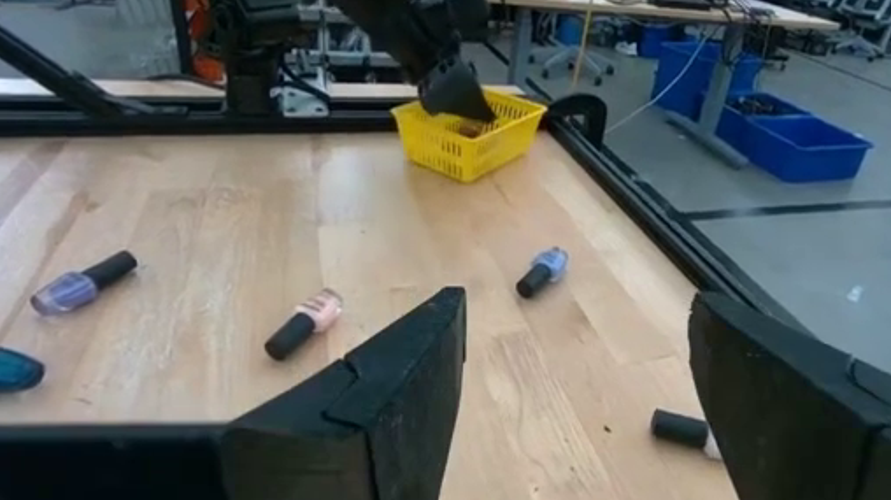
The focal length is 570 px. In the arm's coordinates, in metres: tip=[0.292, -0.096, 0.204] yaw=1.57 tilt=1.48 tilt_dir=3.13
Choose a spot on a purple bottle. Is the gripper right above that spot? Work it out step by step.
Purple bottle: pixel (72, 290)
Going straight down, the gripper lands: below the image
Error right in the image ≈ -0.282 m
Error up in the image ≈ 0.216 m
Image right, in the arm's axes = (cos(yaw), sin(yaw)) = (cos(1.57), sin(1.57)) = (0.001, 1.000)
Image up, in the arm's axes = (-sin(yaw), cos(yaw)) = (-1.000, 0.001)
Move = error right × image right + error up × image up = -0.282 × (0.001, 1.000) + 0.216 × (-1.000, 0.001) = (-0.216, -0.282) m
Target = tip + move = (0.292, -0.096) + (-0.216, -0.282) = (0.076, -0.378) m
Length of the move = √((-0.216)² + (-0.282)²) = 0.355 m
Lined up (within 0.02 m)? 0.355 ≥ 0.02, so no
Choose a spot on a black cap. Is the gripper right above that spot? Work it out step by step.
Black cap: pixel (116, 265)
Going straight down, the gripper lands: below the image
Error right in the image ≈ -0.274 m
Error up in the image ≈ 0.247 m
Image right, in the arm's axes = (cos(yaw), sin(yaw)) = (cos(1.57), sin(1.57)) = (0.001, 1.000)
Image up, in the arm's axes = (-sin(yaw), cos(yaw)) = (-1.000, 0.001)
Move = error right × image right + error up × image up = -0.274 × (0.001, 1.000) + 0.247 × (-1.000, 0.001) = (-0.247, -0.274) m
Target = tip + move = (0.292, -0.096) + (-0.247, -0.274) = (0.045, -0.370) m
Length of the move = √((-0.247)² + (-0.274)²) = 0.369 m
Lined up (within 0.02 m)? 0.369 ≥ 0.02, so no
